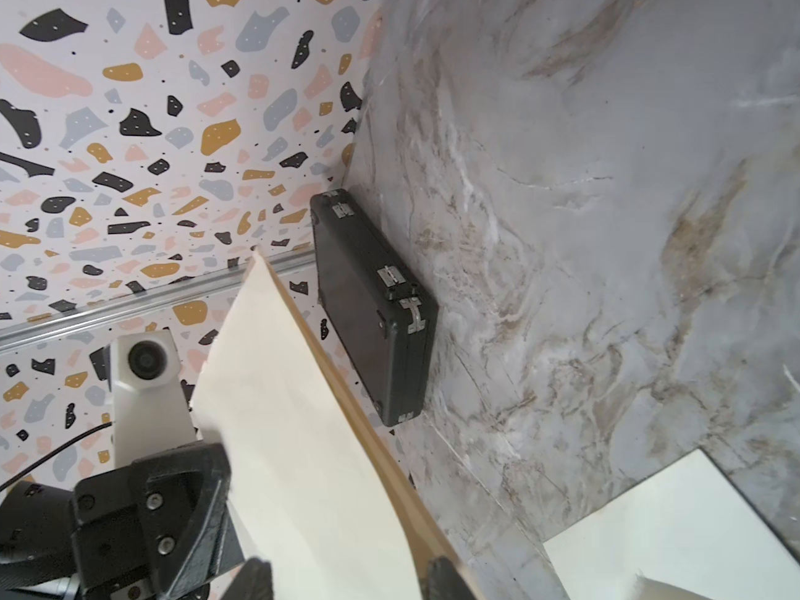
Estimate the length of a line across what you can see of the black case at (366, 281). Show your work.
Actual span ≈ 31.4 cm
Opposite edges: (322, 193), (424, 393)
Span in pixels = √((424 - 322)² + (393 - 193)²) = 225 px
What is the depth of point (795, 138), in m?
0.16
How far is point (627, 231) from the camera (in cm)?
23.8
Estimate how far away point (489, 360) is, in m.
0.41
